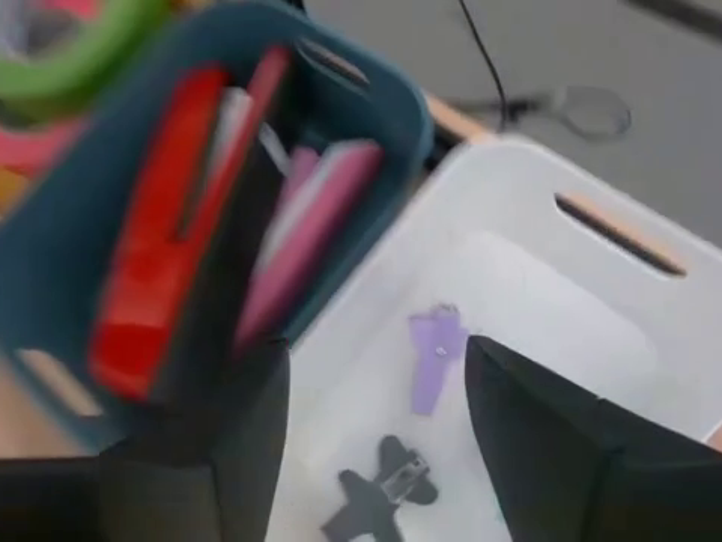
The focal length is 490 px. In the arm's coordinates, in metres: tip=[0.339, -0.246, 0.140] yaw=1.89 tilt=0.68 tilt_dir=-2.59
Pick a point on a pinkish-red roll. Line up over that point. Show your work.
Pinkish-red roll: pixel (2, 133)
Going straight down, the gripper lands at: (409, 395)
Gap right in the picture ≈ -0.219 m
Gap up in the picture ≈ 0.141 m
Picture right, in the arm's axes = (cos(yaw), sin(yaw)) = (cos(1.89), sin(1.89)) = (-0.314, 0.949)
Picture up, in the arm's axes = (-sin(yaw), cos(yaw)) = (-0.949, -0.314)
Move = gap right × picture right + gap up × picture up = -0.219 × (-0.314, 0.949) + 0.141 × (-0.949, -0.314) = (-0.065, -0.252) m
Target = tip + move = (0.339, -0.246) + (-0.065, -0.252) = (0.274, -0.498) m
Distance to move = √((-0.065)² + (-0.252)²) = 0.260 m
Already lined up (within 0.02 m)? 0.260 ≥ 0.02, so no
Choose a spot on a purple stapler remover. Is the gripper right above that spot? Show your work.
Purple stapler remover: pixel (435, 356)
Going straight down, the gripper lands at: (409, 395)
Gap right in the picture ≈ 0.015 m
Gap up in the picture ≈ 0.019 m
Picture right, in the arm's axes = (cos(yaw), sin(yaw)) = (cos(1.89), sin(1.89)) = (-0.314, 0.949)
Picture up, in the arm's axes = (-sin(yaw), cos(yaw)) = (-0.949, -0.314)
Move = gap right × picture right + gap up × picture up = 0.015 × (-0.314, 0.949) + 0.019 × (-0.949, -0.314) = (-0.023, 0.008) m
Target = tip + move = (0.339, -0.246) + (-0.023, 0.008) = (0.316, -0.238) m
Distance to move = √((-0.023)² + 0.008²) = 0.024 m
Lined up (within 0.02 m)? 0.024 ≥ 0.02, so no
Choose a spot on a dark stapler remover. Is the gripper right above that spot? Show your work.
Dark stapler remover: pixel (385, 482)
Going straight down, the gripper lands at: (409, 395)
Gap right in the picture ≈ -0.013 m
Gap up in the picture ≈ -0.041 m
Picture right, in the arm's axes = (cos(yaw), sin(yaw)) = (cos(1.89), sin(1.89)) = (-0.314, 0.949)
Picture up, in the arm's axes = (-sin(yaw), cos(yaw)) = (-0.949, -0.314)
Move = gap right × picture right + gap up × picture up = -0.013 × (-0.314, 0.949) + (-0.041) × (-0.949, -0.314) = (0.043, 0.001) m
Target = tip + move = (0.339, -0.246) + (0.043, 0.001) = (0.382, -0.245) m
Distance to move = √(0.043² + 0.001²) = 0.043 m
Lined up (within 0.02 m)? 0.043 ≥ 0.02, so no
